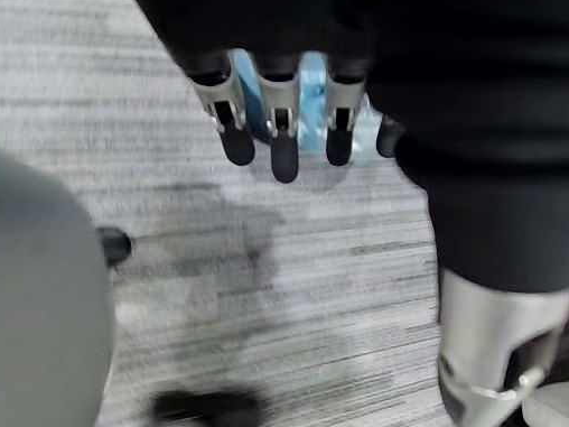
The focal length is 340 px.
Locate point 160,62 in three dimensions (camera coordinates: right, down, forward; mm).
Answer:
(-190, -236, 568)

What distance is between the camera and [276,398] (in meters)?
0.58

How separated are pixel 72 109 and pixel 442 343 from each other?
0.60 m

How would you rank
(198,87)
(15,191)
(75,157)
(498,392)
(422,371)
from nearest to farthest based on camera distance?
1. (498,392)
2. (198,87)
3. (15,191)
4. (75,157)
5. (422,371)

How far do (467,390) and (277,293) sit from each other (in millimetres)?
534

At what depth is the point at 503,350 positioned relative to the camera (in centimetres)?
6.2

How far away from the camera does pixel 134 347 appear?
1.755ft

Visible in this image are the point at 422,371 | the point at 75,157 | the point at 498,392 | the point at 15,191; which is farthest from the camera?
the point at 422,371

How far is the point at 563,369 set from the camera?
2.397ft

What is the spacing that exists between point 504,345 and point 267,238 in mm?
537

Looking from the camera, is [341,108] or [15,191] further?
[15,191]

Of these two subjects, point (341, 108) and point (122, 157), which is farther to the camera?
point (122, 157)

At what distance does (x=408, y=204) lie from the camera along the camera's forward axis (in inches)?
26.48

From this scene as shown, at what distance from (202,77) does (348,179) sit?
0.54 metres

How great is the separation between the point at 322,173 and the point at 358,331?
0.31 metres

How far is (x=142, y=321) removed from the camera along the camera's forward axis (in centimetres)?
54.0

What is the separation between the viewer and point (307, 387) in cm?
59.7

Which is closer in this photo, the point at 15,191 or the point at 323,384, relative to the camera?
the point at 15,191

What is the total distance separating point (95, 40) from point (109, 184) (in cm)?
21.3

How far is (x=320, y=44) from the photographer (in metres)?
0.07

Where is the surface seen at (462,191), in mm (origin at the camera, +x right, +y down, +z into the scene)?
(28, -4, 51)

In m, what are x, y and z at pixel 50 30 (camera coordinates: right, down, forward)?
(-0.331, -0.260, 0.536)

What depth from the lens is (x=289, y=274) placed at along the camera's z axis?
0.60 meters
